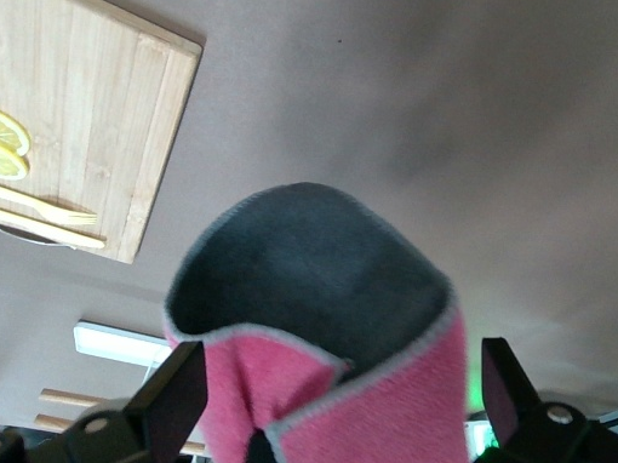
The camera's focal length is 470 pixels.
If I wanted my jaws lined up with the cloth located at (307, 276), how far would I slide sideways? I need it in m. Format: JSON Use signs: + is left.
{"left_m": 0.023}
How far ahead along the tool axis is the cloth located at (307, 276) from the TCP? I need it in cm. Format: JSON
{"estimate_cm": 7.0}
